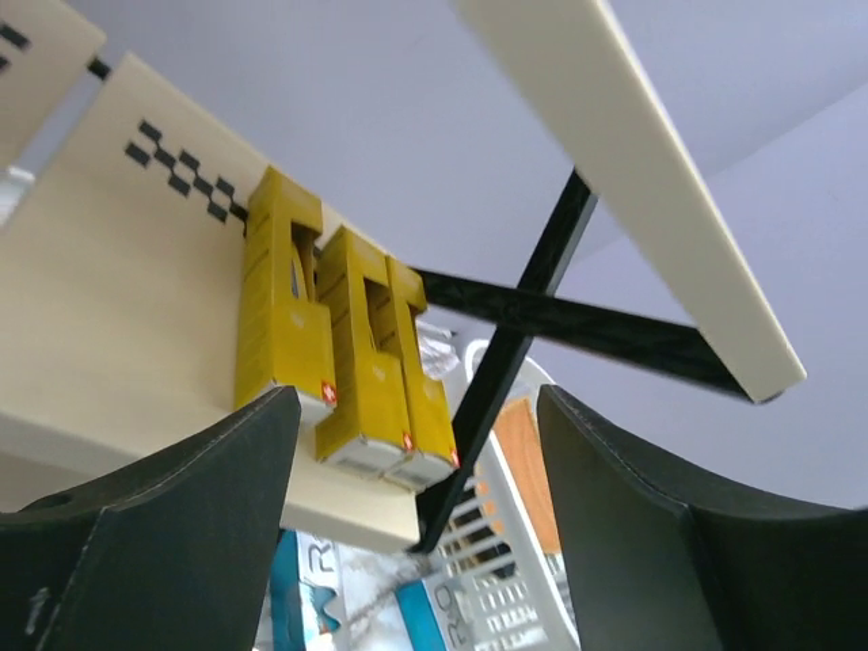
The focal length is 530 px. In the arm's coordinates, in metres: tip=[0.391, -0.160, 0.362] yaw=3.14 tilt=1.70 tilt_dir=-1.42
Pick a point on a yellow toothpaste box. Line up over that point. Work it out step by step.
Yellow toothpaste box: at (362, 440)
Spot straight below the gripper: (192, 537)
Error right in the image ≈ 0.051 m
Error up in the image ≈ 0.063 m
Image right, in the arm's axes = (cos(yaw), sin(yaw)) = (cos(3.14), sin(3.14)) = (-1.000, 0.002)
Image up, in the arm's axes = (-sin(yaw), cos(yaw)) = (-0.002, -1.000)
Move = error right · image right + error up · image up = 0.051 · (-1.000, 0.002) + 0.063 · (-0.002, -1.000) = (-0.051, -0.063) m
New position = tip + move = (0.391, -0.160) + (-0.051, -0.063) = (0.340, -0.223) m
Length of the move = √((-0.051)² + (-0.063)²) = 0.081 m
Already lined up (within 0.02 m)? 0.081 ≥ 0.02, so no
